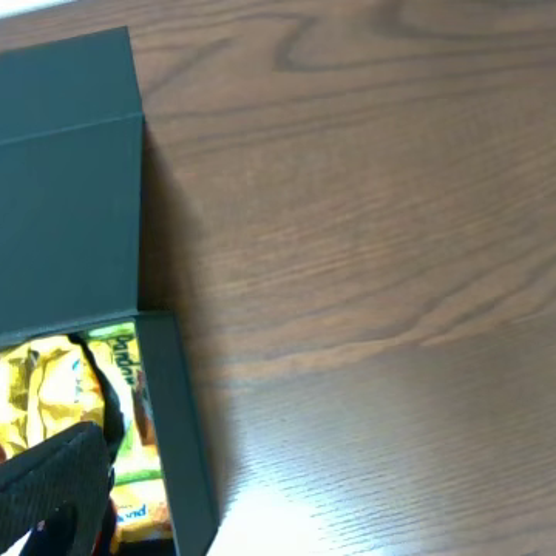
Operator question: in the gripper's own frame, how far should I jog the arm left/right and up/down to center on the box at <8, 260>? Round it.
left: 24 cm, then down: 7 cm
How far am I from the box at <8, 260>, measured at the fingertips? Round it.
35 cm
